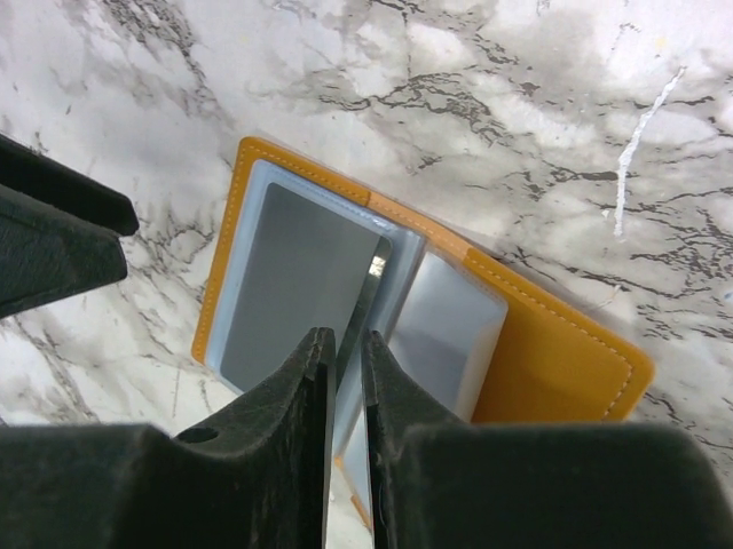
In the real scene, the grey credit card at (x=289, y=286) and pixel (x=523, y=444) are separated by 15.7 cm, point to point.
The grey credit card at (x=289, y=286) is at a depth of 18.4 cm.
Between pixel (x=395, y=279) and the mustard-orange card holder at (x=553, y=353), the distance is 5.3 cm.
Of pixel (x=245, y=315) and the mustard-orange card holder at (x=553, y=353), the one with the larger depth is pixel (x=245, y=315).
